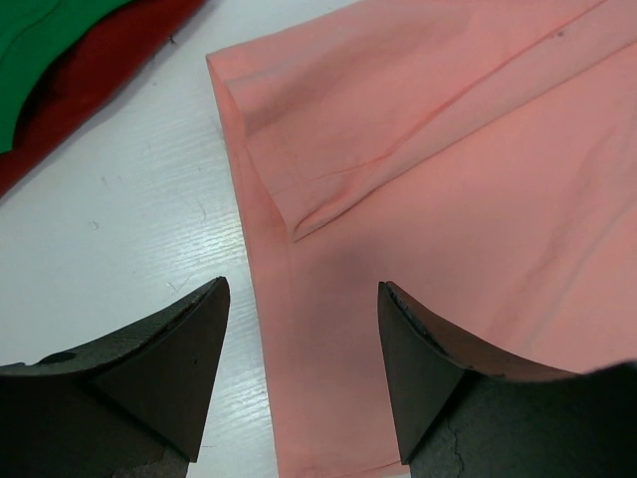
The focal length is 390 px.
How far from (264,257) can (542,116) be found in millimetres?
219

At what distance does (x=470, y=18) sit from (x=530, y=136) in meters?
0.093

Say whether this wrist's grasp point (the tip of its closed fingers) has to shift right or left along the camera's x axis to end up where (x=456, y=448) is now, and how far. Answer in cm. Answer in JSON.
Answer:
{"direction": "right", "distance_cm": 3.1}

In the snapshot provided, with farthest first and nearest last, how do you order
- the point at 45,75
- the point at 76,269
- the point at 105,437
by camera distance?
the point at 76,269 > the point at 45,75 > the point at 105,437

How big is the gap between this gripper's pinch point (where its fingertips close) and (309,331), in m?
0.124

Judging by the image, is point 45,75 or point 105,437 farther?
point 45,75

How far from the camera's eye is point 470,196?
0.889ft

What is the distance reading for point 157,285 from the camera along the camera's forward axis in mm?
263

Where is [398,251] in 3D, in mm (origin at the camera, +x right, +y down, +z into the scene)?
(56, 7, 269)

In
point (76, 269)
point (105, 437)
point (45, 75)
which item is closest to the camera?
point (105, 437)

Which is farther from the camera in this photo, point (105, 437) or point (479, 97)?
point (479, 97)

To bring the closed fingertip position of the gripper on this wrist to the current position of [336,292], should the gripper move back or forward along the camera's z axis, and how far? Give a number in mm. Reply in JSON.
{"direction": "forward", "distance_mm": 117}

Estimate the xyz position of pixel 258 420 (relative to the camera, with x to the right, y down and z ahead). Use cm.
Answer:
(-4.0, 12.2, 26.4)

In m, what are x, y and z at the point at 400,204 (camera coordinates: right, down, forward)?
(0.058, -0.025, 0.269)

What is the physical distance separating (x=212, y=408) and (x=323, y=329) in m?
0.093

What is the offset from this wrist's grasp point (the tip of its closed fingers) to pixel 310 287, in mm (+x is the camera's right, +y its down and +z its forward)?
(1, 13, 116)

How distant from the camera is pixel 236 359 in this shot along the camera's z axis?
0.866 ft

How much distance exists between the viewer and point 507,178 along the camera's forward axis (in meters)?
0.272

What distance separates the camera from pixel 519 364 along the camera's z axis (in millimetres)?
73

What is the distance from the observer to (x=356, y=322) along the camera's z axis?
0.874 ft

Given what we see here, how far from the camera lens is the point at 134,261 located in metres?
0.263

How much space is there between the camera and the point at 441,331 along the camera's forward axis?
0.094 metres

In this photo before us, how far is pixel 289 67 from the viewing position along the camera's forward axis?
0.839ft

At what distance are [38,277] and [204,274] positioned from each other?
0.112 m

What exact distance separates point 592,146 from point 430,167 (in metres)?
0.117

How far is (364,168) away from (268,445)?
199mm

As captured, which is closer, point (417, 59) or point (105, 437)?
point (105, 437)
